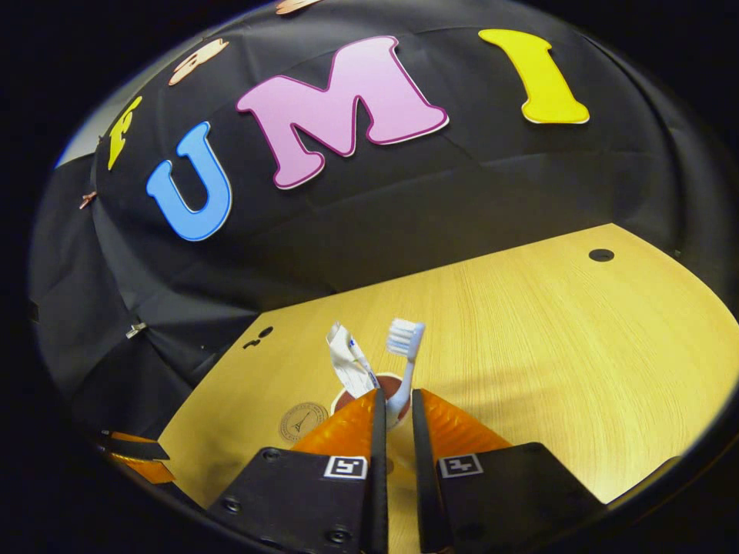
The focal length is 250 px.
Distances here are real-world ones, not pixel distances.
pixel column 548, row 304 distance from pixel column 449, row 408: 11.3 inches.
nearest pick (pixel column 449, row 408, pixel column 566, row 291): Pixel column 449, row 408.
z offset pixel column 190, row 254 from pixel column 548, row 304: 13.1 inches.
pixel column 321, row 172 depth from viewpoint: 17.6 inches.
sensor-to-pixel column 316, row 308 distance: 26.0 inches.
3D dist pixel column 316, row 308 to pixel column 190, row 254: 17.9 inches.
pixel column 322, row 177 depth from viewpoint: 17.8 inches.
